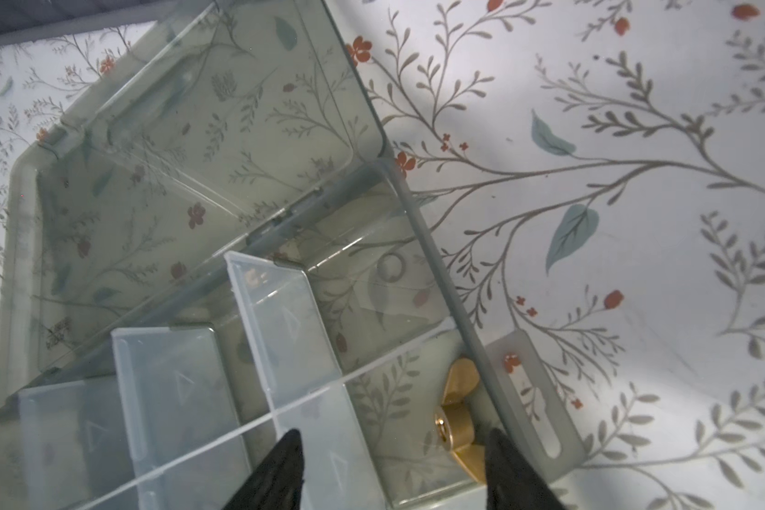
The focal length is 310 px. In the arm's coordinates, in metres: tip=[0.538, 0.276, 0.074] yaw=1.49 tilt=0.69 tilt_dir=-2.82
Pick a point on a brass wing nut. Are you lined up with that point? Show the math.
Brass wing nut: at (454, 420)
Spot straight below the gripper: (434, 405)
Gap right in the picture: about 0.010 m
Gap up in the picture: about -0.002 m
Picture right, in the arm's axes = (cos(yaw), sin(yaw)) = (cos(1.49), sin(1.49)) = (0.081, 0.997)
Picture up, in the arm's axes = (-sin(yaw), cos(yaw)) = (-0.997, 0.081)
Move = gap right * picture right + gap up * picture up = 0.010 * (0.081, 0.997) + (-0.002) * (-0.997, 0.081) = (0.003, 0.010) m
New position = tip + move = (0.538, 0.276) + (0.003, 0.010) = (0.541, 0.286) m
Length of the move = sqrt(0.003^2 + 0.010^2) = 0.010 m
Lined up (within 0.02 m)? 0.010 < 0.02, so yes
